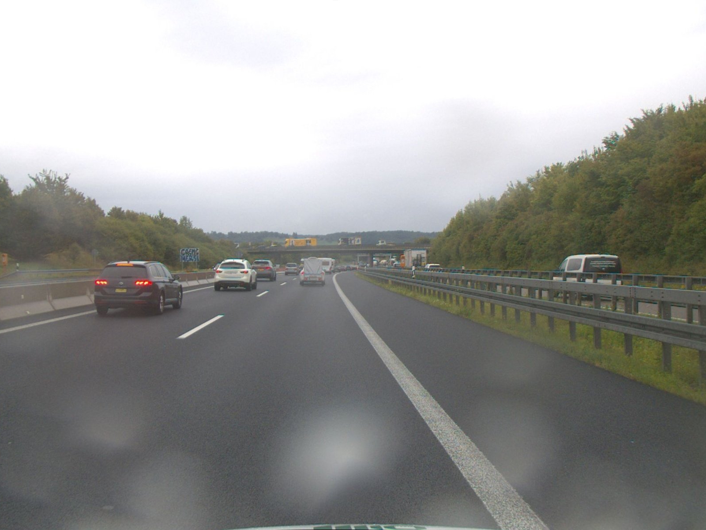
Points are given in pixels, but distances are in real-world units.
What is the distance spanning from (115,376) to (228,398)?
6.71ft

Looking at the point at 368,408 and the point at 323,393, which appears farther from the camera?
the point at 323,393

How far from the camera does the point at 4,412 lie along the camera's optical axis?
7.23 meters

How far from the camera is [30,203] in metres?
69.3

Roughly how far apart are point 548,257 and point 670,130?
2182 cm

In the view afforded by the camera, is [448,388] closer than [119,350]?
Yes

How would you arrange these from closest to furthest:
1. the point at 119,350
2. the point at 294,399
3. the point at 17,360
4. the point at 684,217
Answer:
the point at 294,399 → the point at 17,360 → the point at 119,350 → the point at 684,217

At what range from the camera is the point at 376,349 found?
12.9 metres

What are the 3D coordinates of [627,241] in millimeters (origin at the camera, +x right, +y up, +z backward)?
(19075, 1531, -50047)

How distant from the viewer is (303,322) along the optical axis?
18.2 metres

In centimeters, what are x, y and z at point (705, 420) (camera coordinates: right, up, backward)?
(356, -150, -732)

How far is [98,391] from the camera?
8.36 m

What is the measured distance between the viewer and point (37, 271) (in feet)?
220

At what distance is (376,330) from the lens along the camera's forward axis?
16.2 m

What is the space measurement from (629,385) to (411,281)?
28333mm

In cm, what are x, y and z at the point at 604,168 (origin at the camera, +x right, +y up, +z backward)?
(2220, 814, -6365)

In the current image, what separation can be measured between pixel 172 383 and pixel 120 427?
7.59 feet

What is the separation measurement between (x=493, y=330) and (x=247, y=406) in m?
10.1

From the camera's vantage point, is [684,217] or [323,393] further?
[684,217]

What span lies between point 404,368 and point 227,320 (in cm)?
900

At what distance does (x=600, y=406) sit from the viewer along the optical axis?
26.0ft

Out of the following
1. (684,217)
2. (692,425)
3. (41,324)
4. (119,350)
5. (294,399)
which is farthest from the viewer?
(684,217)

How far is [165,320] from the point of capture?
1841 cm
